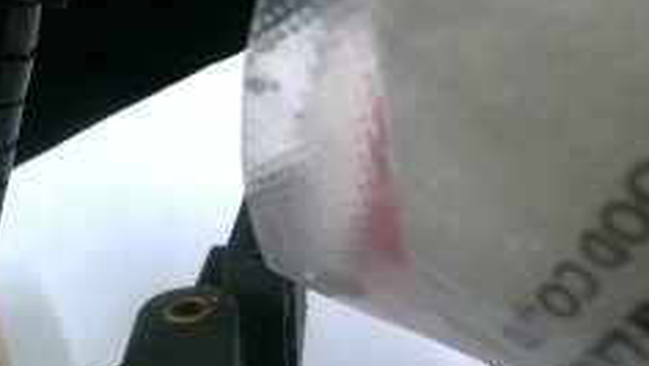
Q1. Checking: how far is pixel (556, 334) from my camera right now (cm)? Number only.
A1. 6.5

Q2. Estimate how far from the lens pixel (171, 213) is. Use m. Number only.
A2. 0.333

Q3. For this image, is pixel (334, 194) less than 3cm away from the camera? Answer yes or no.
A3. no

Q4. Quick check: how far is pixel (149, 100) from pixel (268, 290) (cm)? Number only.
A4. 34.6

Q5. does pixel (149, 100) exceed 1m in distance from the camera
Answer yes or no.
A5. no

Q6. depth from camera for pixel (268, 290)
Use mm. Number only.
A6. 84

